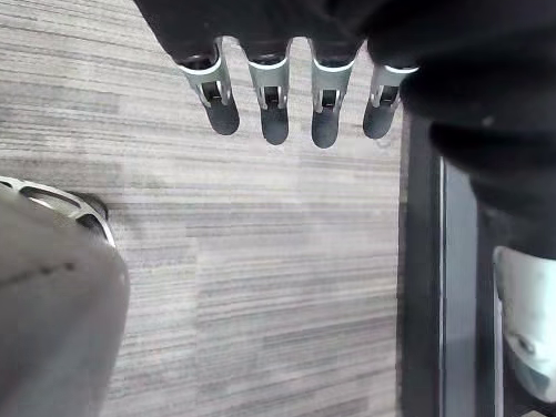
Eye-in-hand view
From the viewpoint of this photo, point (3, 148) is 49.9 cm away.
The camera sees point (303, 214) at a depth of 67.1 cm.
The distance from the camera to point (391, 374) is 76.8 cm.
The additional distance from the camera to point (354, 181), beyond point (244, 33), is 62.3 cm.
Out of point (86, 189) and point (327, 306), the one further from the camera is point (327, 306).
